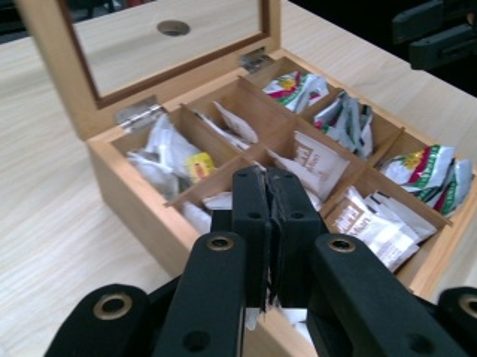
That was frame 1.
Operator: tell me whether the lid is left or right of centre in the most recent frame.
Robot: Left.
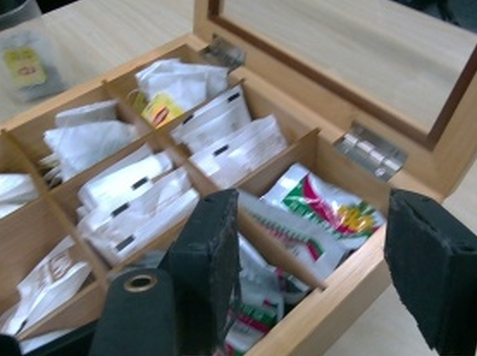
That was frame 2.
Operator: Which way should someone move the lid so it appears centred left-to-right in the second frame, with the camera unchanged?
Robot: Left.
